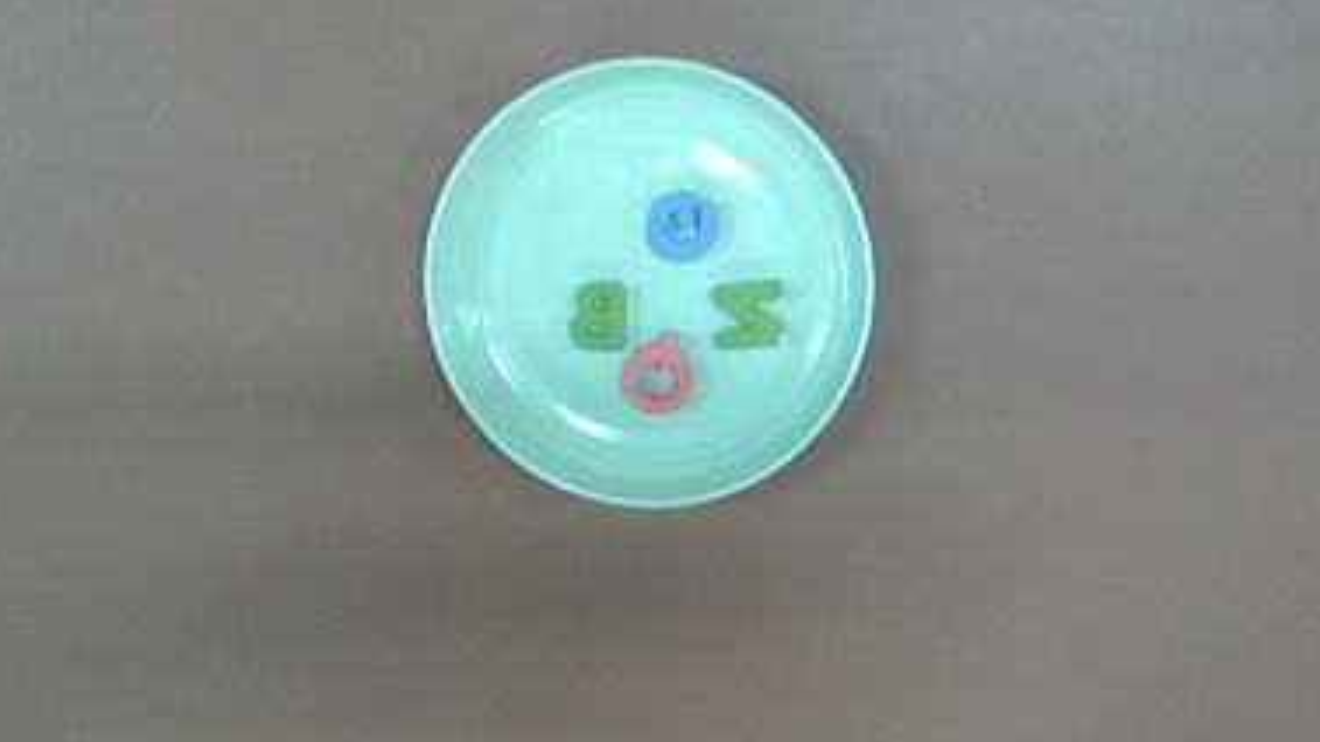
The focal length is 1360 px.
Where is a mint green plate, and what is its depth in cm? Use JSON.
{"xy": [505, 173], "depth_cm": 60.6}
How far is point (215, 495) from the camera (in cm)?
64.3
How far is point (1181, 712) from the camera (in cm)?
65.1
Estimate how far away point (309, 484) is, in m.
0.641
